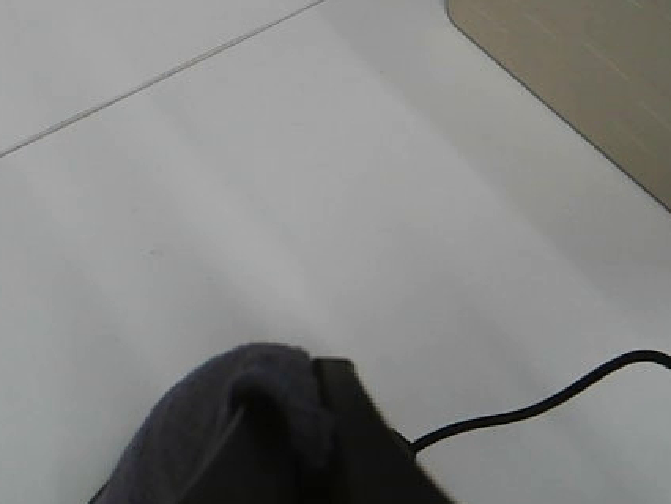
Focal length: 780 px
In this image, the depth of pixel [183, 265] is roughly 52.1 cm.
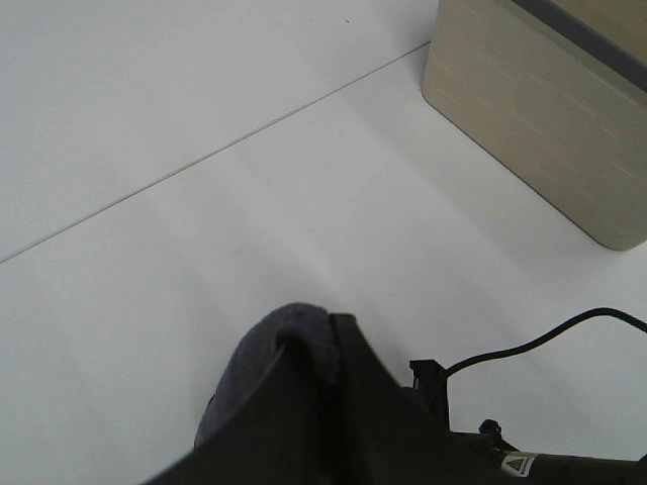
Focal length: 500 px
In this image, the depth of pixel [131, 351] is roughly 47.4 cm.
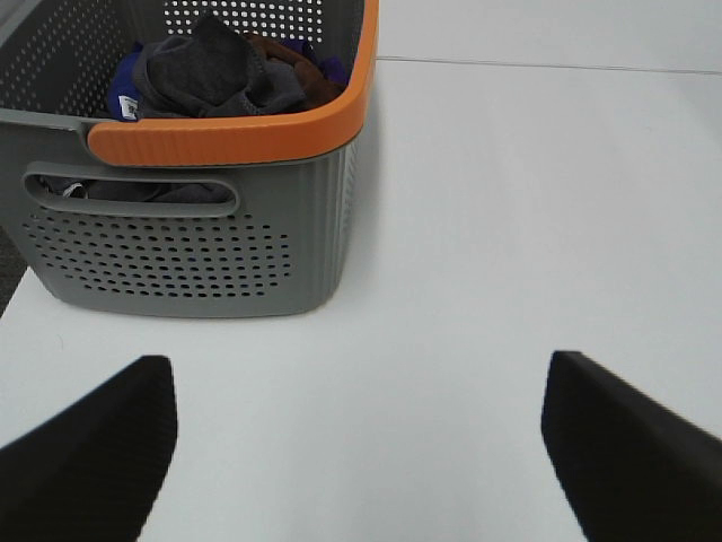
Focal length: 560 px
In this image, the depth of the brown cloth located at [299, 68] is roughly 51.7 cm.
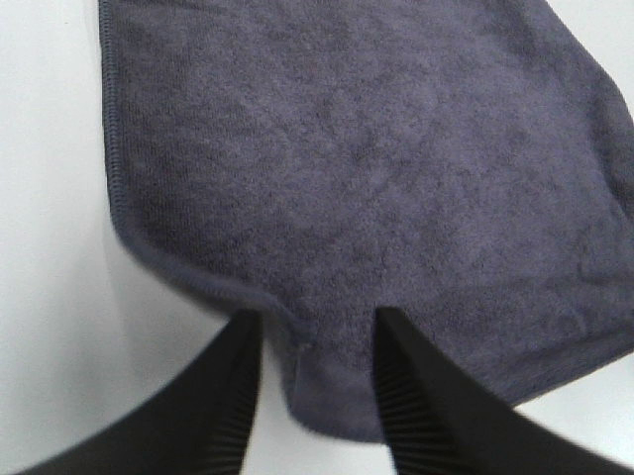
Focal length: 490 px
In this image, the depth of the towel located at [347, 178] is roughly 23.9 cm.
